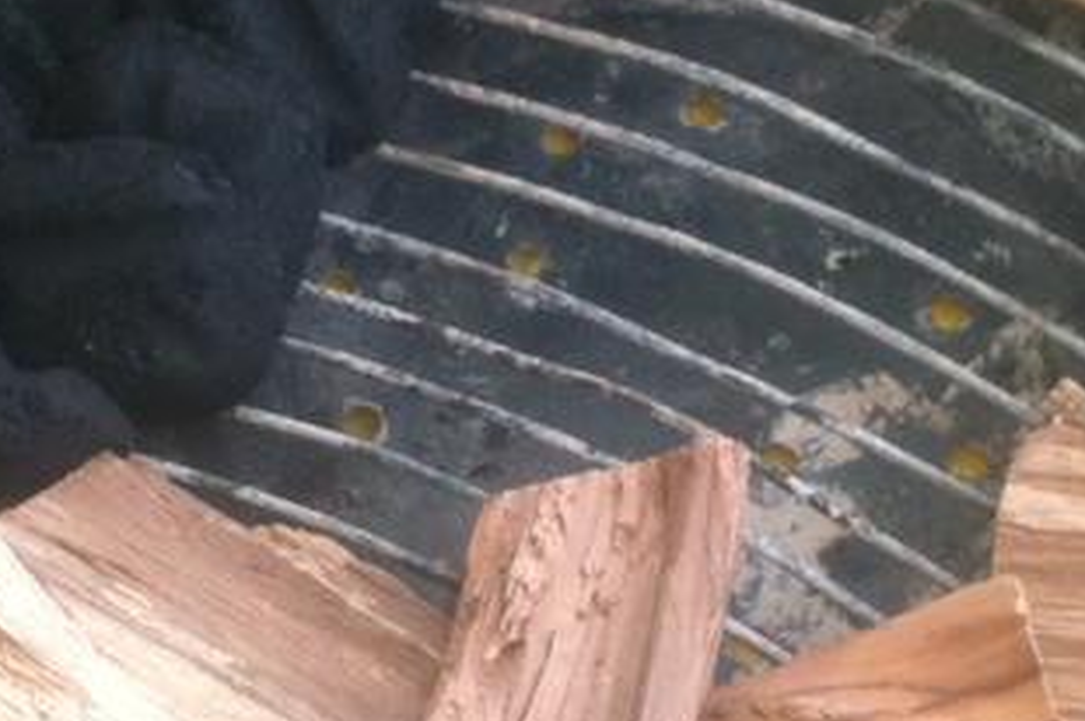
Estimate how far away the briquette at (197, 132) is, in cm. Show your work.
Opposite edges: (78, 63), (319, 221)
Actual size ≈ 4.9 cm
Size in the image = √((319 − 78)² + (221 − 63)²) = 288 px
Focal length ≈ 3180 px
Depth = focal length × actual size / size in the image = 3180 × 4.9 / 288 = 54.1 cm
